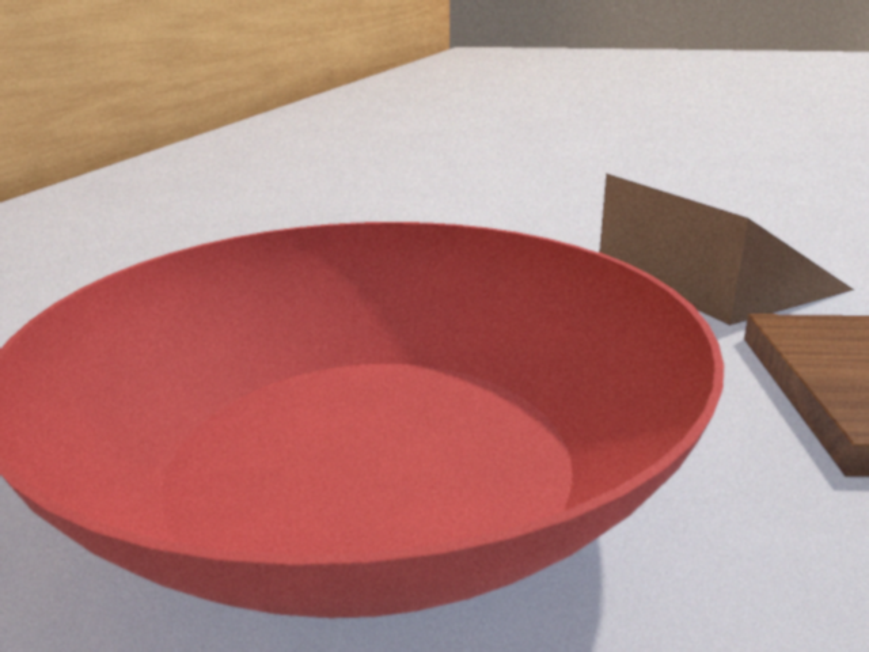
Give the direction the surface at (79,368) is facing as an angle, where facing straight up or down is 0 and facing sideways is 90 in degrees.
About 58 deg.
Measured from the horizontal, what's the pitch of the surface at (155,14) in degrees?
About 90 deg.
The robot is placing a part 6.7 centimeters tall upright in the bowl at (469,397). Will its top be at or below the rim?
No.
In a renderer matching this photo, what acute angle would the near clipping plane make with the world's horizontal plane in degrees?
About 65 deg.
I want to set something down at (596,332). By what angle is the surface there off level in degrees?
About 53 deg.
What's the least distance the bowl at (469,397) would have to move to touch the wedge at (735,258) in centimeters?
About 8.2 centimeters.
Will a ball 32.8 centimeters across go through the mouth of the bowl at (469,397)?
No.
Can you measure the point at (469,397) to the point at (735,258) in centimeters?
About 12.8 centimeters.
